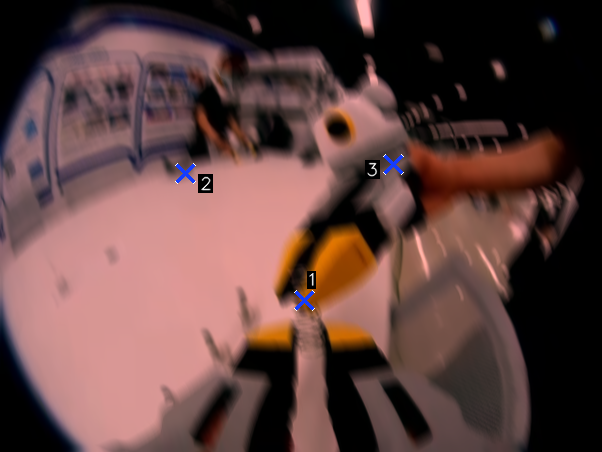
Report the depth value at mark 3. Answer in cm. Relative to the camera, mark 3 sits at a depth of 13.7 centimetres.
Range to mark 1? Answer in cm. Relative to the camera, mark 1 sits at a depth of 9.6 centimetres.
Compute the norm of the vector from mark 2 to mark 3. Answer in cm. Going straight from mark 2 to mark 3 covers 106.3 centimetres.
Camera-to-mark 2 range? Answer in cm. The camera sees mark 2 at a depth of 89.5 centimetres.
